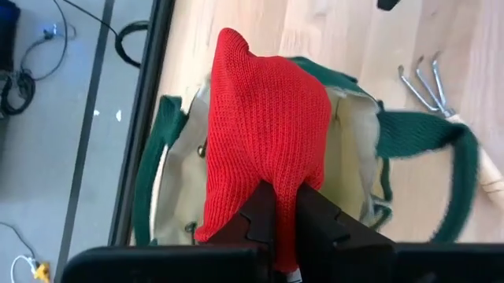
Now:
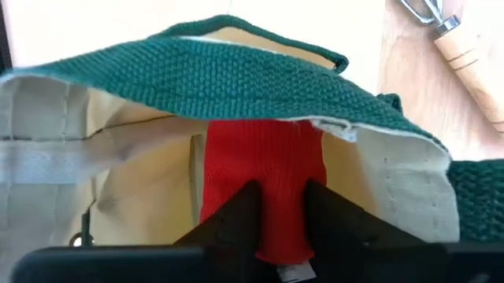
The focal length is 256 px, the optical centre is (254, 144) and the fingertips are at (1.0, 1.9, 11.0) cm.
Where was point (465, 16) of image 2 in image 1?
[462, 110]
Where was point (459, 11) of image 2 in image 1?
[458, 106]
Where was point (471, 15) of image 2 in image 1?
[468, 109]
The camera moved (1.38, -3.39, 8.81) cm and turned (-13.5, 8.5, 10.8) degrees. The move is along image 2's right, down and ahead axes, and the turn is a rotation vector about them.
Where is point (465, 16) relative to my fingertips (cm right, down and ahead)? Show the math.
In image 1: (462, 110)
Lens distortion: small
Corrected for the turn = (462, 110) rotated by (13.5, -8.5, -10.8) degrees = (403, 18)
Parallax in x = 403 - 465 = -62 px
Pixels from centre = 403 - 254 = 149 px
Depth = (focal length × move right - pixels from centre × move ahead) / parallax = (256 × 1.38 - 149 × 8.81) / (-62) = (353.28 - 1312.69) / (-62) = -959.41 / (-62) = 15.5 cm
Right of the camera ≈ 13.0 cm
Down from the camera ≈ -7.9 cm
From the fingertips = (right, down, depth) - fingertips = (13.0, -7.9, 15.5) - (1.0, 1.9, 11.0) = (12.0, -9.8, 4.5) cm
Between the fingers? no
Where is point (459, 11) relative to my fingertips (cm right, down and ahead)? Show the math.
In image 1: (458, 106)
Lens distortion: small
Corrected for the turn = (458, 106) rotated by (13.5, -8.5, -10.8) degrees = (399, 14)
Parallax in x = 399 - 459 = -60 px
Pixels from centre = 399 - 254 = 145 px
Depth = (focal length × move right - pixels from centre × move ahead) / parallax = (256 × 1.38 - 145 × 8.81) / (-60) = (353.28 - 1277.45) / (-60) = -924.17 / (-60) = 15.4 cm
Right of the camera ≈ 12.5 cm
Down from the camera ≈ -8.1 cm
From the fingertips = (right, down, depth) - fingertips = (12.5, -8.1, 15.4) - (1.0, 1.9, 11.0) = (11.5, -10.0, 4.4) cm
Between the fingers? no
